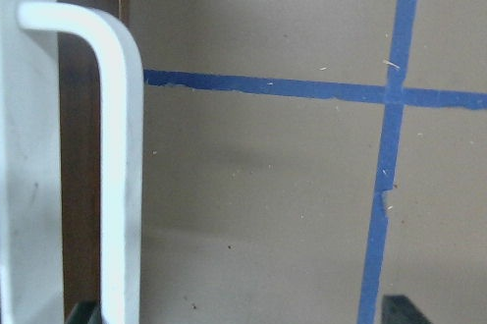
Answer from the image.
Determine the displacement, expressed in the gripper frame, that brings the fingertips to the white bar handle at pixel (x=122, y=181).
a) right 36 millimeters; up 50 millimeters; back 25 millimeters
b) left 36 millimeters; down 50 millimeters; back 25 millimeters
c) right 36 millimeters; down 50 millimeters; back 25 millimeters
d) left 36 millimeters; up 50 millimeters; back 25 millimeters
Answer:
d)
